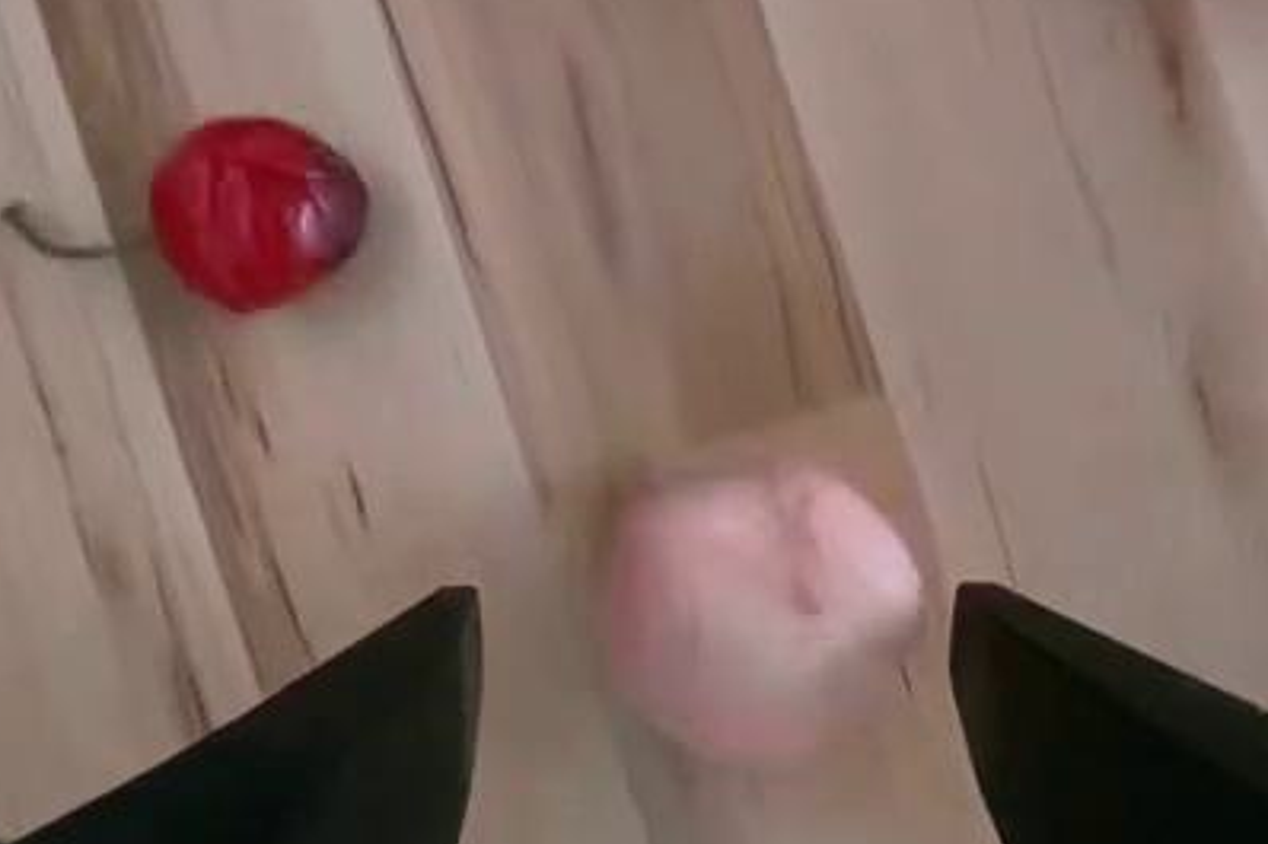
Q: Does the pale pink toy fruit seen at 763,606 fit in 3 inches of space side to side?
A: yep
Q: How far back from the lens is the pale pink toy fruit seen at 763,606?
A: 10.0 centimeters
